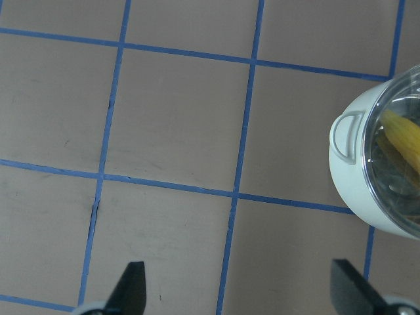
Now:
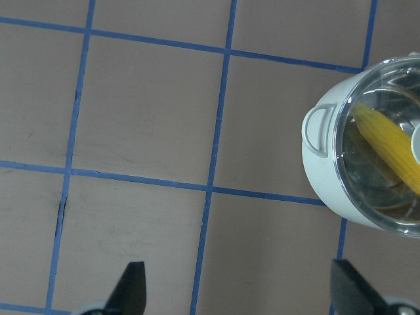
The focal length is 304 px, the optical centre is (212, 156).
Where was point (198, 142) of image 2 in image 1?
[225, 149]
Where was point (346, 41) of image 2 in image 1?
[372, 49]
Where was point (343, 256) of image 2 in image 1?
[371, 266]
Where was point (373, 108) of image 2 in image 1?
[402, 116]
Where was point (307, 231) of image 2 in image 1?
[334, 239]
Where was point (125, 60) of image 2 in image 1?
[156, 71]
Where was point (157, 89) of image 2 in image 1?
[185, 98]
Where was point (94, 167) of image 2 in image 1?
[125, 173]
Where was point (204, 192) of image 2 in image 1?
[230, 198]
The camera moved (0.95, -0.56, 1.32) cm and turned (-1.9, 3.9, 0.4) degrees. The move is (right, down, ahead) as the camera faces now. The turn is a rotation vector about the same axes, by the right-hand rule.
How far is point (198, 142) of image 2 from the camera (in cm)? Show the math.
Match in image 1: (225, 149)
Lens distortion: small
Without the rotation = (225, 149) rotated by (1.9, -3.9, -0.4) degrees = (204, 139)
Disparity in x = 204 - 198 = 6 px, too small to triangulate
Estimated depth ≈ 52.0 cm
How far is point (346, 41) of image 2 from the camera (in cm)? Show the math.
Match in image 1: (372, 49)
Lens distortion: small
Without the rotation = (372, 49) rotated by (1.9, -3.9, -0.4) degrees = (347, 40)
Disparity in x = 347 - 346 = 1 px, too small to triangulate
Estimated depth ≈ 53.2 cm
